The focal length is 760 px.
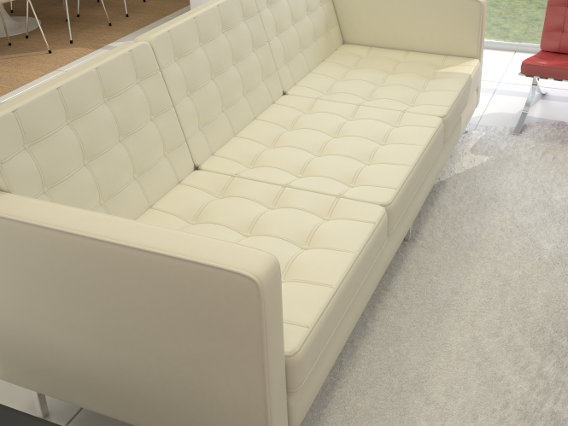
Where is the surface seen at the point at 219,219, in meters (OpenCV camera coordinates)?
(-0.20, 0.02, 2.43)

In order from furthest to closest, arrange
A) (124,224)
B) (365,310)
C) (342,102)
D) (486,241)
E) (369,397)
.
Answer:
(342,102)
(486,241)
(365,310)
(369,397)
(124,224)

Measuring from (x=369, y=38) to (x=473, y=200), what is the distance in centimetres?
108

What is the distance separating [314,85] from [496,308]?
1325mm

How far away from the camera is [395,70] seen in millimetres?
3627

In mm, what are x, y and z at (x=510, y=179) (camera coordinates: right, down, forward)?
(1049, -155, 3503)

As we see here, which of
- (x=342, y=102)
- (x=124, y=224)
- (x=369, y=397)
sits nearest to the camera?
(x=124, y=224)

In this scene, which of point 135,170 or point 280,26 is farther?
point 280,26

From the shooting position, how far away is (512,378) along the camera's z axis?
2396 mm

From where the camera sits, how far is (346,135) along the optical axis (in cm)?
298

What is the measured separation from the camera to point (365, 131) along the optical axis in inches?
118

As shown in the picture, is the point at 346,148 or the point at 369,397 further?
the point at 346,148

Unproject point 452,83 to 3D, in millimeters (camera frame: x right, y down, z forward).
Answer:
(771, -593, 3417)

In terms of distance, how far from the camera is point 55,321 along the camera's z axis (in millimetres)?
2010

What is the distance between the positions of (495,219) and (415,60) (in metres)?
0.97

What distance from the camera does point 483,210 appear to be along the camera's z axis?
10.7 ft

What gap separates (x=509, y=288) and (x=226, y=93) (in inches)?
50.8

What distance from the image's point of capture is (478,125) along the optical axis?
13.3 ft

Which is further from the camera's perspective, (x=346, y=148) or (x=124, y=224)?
(x=346, y=148)

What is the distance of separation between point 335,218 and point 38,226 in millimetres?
961

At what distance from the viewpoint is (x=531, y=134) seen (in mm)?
3924

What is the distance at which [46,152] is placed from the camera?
2130 mm

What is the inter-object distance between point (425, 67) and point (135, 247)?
2.27 metres
